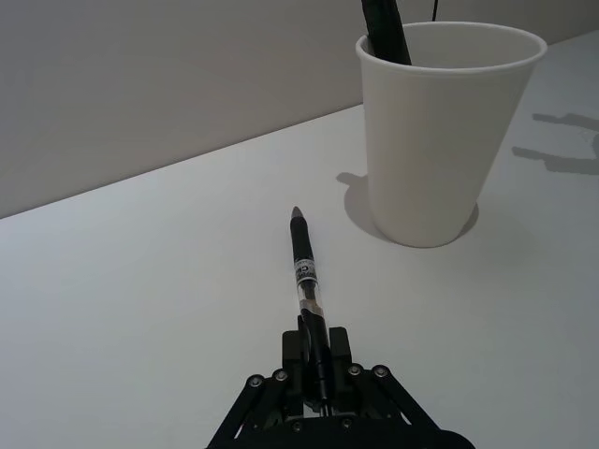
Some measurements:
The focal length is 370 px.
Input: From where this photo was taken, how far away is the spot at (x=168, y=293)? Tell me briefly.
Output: Around 22.2 cm.
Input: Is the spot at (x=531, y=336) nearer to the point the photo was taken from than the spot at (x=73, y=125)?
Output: Yes
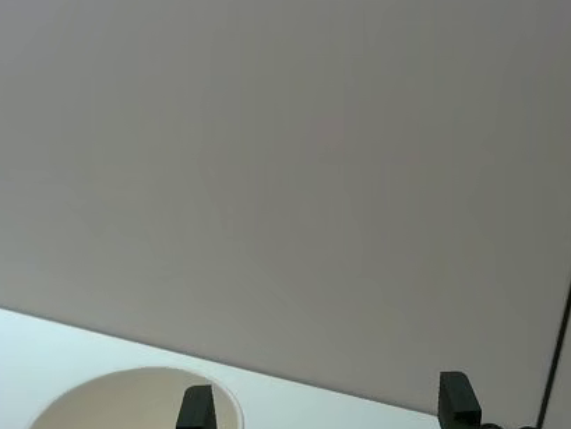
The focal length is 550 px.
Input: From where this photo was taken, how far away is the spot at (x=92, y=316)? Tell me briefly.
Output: Around 50.1 cm.
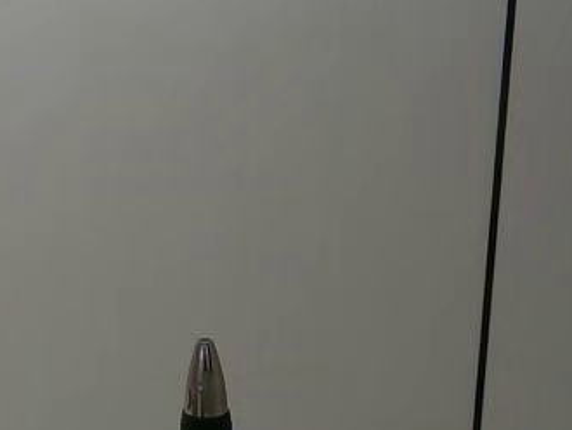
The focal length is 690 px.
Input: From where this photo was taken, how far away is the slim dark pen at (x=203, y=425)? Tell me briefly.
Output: Around 13.6 cm.
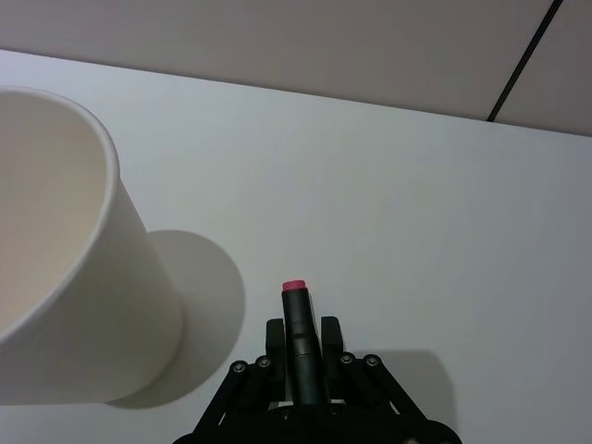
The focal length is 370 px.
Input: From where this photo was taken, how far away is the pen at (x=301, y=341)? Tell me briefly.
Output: Around 15.0 cm.
